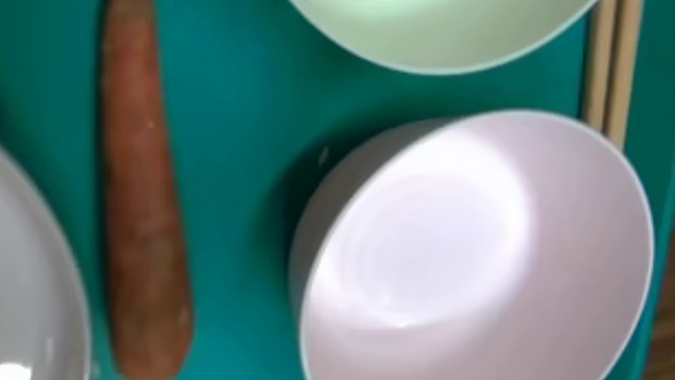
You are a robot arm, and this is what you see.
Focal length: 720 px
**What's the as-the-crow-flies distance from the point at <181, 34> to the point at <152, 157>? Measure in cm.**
I get 4.0 cm.

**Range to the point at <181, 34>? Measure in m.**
Depth: 0.217 m.

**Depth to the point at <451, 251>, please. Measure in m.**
The point at <451, 251> sits about 0.276 m away.

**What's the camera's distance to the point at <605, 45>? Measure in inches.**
Roughly 10.6 in.

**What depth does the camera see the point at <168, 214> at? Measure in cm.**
The depth is 21.0 cm.

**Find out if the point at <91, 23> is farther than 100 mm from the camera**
Yes.

